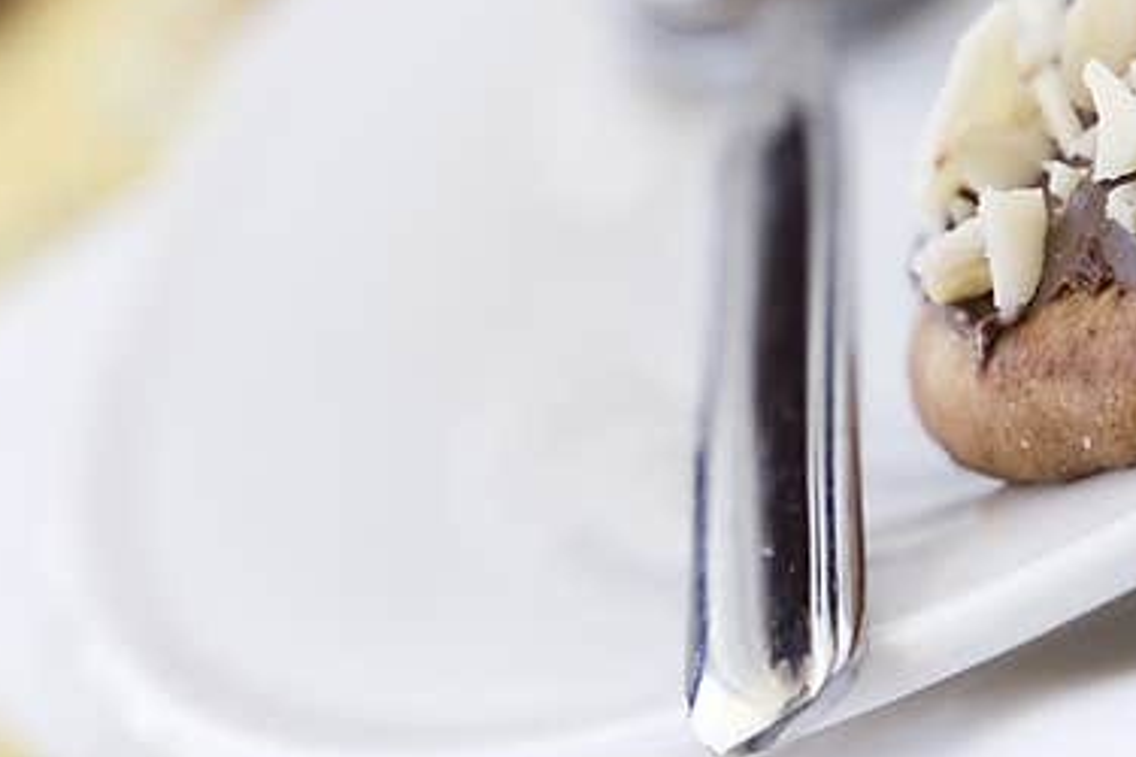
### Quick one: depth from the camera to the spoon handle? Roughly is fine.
~27 cm

